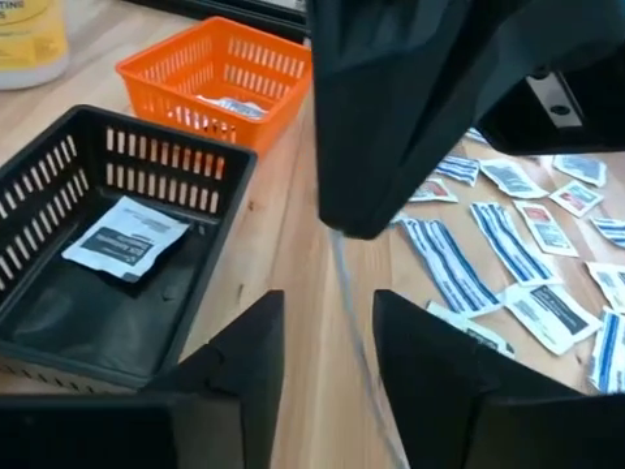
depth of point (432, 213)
13.6 in
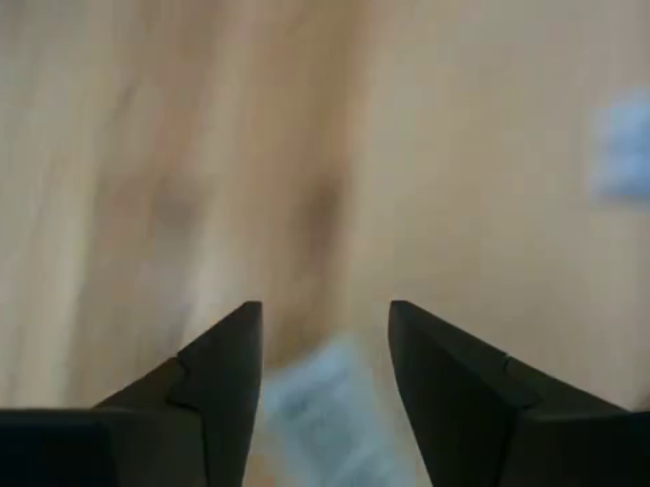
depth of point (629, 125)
5.7 in
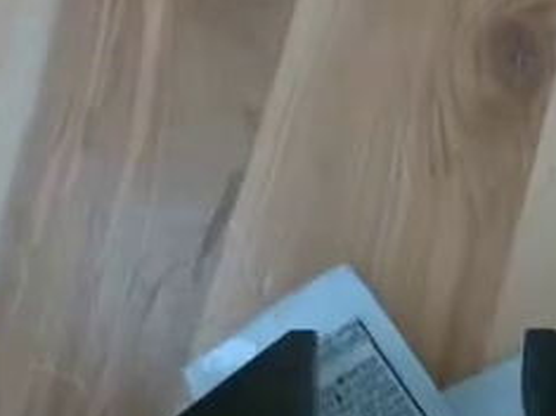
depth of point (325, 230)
4.8 in
